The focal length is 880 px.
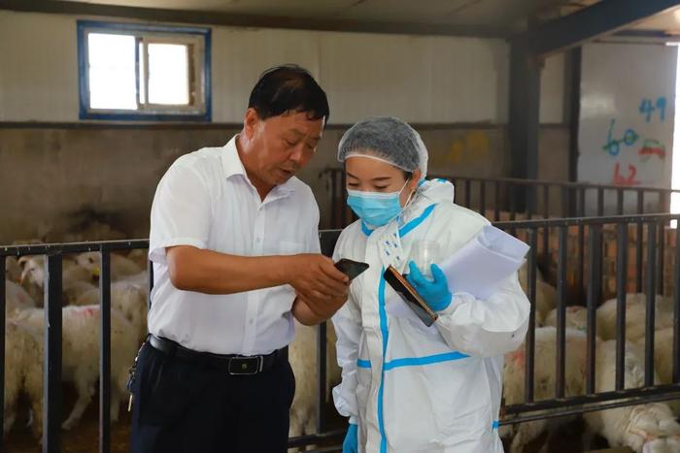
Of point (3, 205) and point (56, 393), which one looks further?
point (3, 205)

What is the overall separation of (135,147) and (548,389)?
6131 millimetres

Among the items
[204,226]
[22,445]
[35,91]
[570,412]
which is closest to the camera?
[204,226]

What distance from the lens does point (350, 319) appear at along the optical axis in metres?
2.47

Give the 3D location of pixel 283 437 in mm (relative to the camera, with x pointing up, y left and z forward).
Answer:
(-577, 155, 2387)

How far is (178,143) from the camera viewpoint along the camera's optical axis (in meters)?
9.93

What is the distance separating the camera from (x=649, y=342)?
14.3 feet

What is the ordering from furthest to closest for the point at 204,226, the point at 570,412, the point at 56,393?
the point at 570,412
the point at 56,393
the point at 204,226

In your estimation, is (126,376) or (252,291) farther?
(126,376)

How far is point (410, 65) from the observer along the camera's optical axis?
11.0 m

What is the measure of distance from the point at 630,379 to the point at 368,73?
6754mm

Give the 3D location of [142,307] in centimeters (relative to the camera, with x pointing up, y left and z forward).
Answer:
(-57, 139, 617)

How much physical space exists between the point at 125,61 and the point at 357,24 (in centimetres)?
284

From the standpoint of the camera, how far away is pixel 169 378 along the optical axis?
2.21m

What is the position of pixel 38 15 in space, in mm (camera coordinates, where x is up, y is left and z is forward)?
(2213, 3151, 9148)

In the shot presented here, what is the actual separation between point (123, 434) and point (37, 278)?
7.50ft

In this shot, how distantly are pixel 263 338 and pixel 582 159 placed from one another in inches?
386

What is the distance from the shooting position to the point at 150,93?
9773 mm

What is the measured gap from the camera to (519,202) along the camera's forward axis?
37.0 feet

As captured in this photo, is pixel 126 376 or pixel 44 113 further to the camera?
pixel 44 113

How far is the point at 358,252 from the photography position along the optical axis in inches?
95.0

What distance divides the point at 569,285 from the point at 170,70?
204 inches

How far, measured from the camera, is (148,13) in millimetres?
9562
